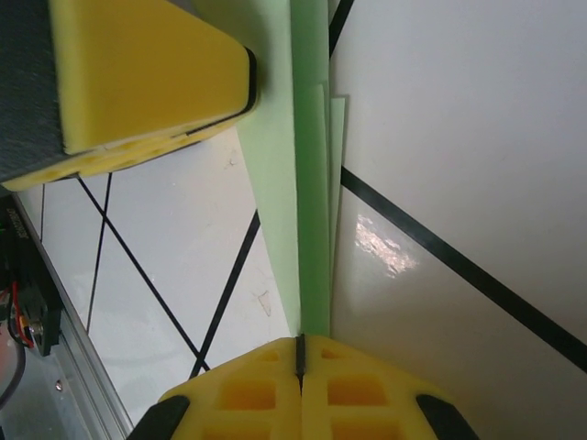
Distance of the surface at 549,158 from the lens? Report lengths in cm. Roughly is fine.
roughly 6 centimeters
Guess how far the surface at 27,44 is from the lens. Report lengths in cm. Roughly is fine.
roughly 6 centimeters
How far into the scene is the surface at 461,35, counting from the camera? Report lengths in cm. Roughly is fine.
roughly 7 centimeters
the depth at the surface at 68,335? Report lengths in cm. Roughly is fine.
roughly 28 centimeters
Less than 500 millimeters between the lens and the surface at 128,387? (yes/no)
yes
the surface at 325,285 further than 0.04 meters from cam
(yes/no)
yes
